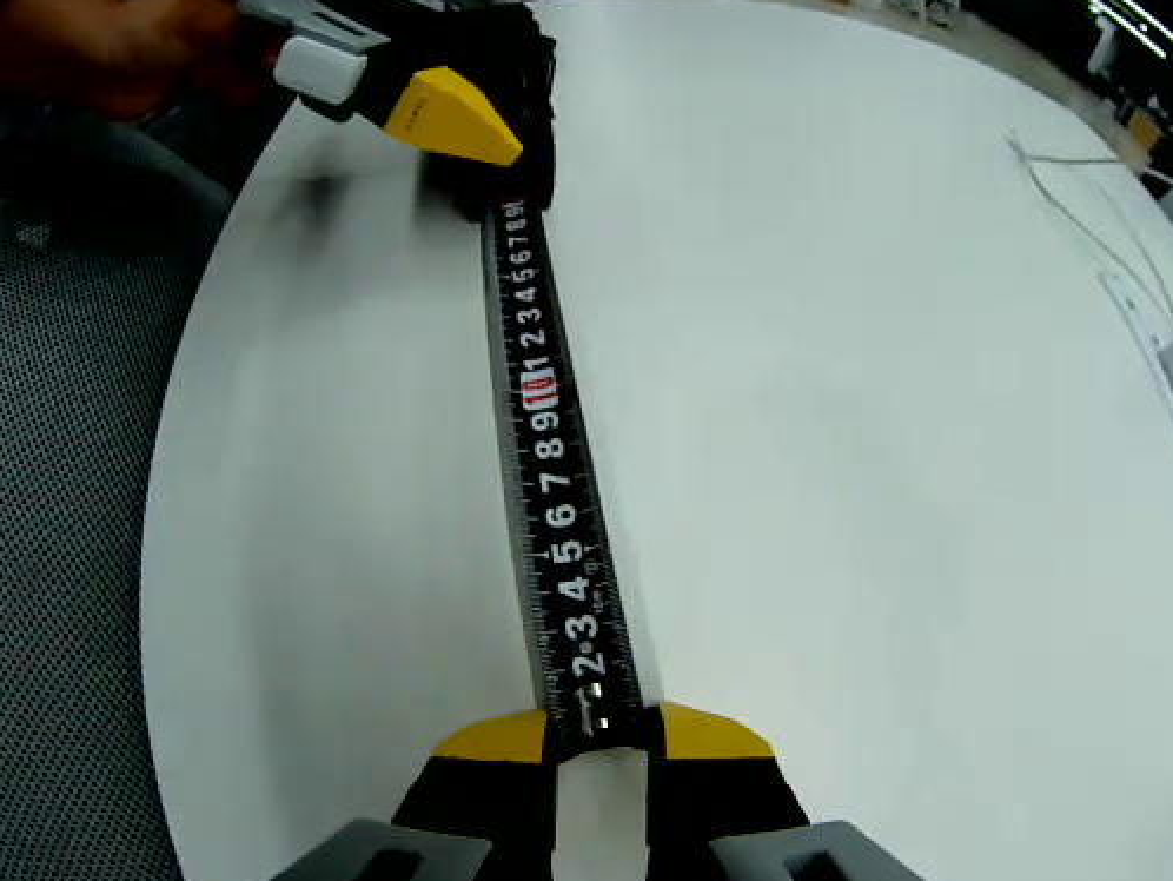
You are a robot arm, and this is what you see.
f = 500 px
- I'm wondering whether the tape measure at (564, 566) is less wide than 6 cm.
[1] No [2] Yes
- 2
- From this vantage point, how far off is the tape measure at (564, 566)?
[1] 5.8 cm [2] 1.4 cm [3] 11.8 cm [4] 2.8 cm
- 3
